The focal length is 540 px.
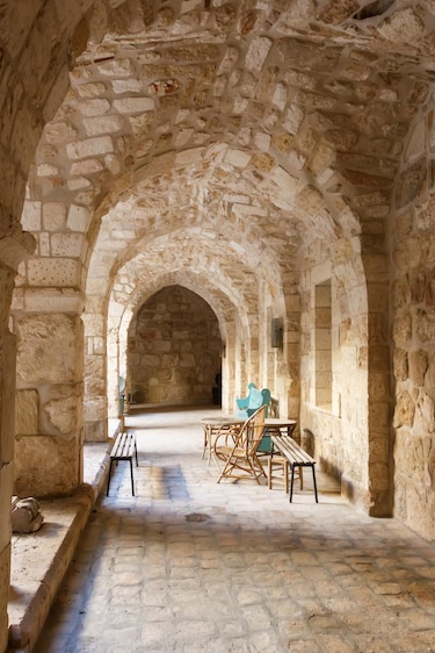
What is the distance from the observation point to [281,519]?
4053mm

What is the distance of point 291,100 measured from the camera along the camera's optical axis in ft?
11.7

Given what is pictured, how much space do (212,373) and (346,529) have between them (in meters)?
10.2

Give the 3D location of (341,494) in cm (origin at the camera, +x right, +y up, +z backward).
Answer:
(110, -148, -476)

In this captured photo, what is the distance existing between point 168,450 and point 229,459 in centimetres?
219

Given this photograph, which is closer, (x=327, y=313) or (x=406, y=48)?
(x=406, y=48)

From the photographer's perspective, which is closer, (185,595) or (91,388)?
(185,595)

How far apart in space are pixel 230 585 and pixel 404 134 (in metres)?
3.12

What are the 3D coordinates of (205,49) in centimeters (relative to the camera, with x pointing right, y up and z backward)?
(-7, 157, -305)

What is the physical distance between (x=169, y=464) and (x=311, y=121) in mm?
4153

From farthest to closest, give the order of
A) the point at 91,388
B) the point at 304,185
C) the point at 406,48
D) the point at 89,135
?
the point at 91,388
the point at 304,185
the point at 89,135
the point at 406,48

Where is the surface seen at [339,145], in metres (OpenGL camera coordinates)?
(0.85, 1.26, -3.77)

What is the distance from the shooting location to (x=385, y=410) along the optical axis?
162 inches

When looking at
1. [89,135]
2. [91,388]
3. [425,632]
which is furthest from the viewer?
[91,388]

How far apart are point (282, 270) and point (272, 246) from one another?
0.35 meters

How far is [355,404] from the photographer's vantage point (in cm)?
442

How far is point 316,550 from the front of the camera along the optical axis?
3400mm

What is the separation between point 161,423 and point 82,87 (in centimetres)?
756

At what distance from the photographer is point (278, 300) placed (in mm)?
7069

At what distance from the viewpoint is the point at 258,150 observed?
4308mm

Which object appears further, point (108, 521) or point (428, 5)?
point (108, 521)

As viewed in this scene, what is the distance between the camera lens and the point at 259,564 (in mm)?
3152

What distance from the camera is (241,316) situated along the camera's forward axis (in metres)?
9.94
